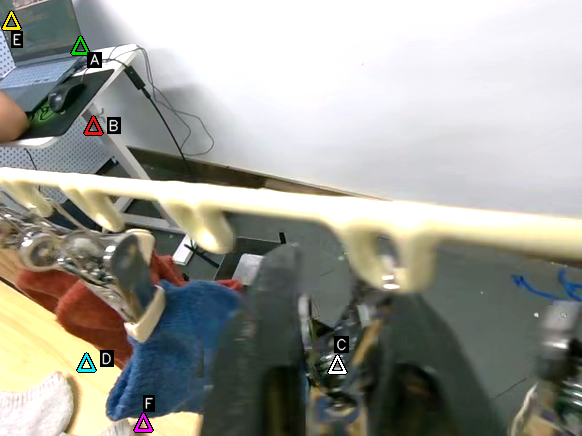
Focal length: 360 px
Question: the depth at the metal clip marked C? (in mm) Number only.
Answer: 84

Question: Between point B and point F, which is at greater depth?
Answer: point B

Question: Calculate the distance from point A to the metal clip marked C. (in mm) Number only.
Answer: 1262

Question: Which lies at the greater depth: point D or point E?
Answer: point E

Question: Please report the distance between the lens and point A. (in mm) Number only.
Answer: 1031

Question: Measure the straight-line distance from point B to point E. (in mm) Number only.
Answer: 403

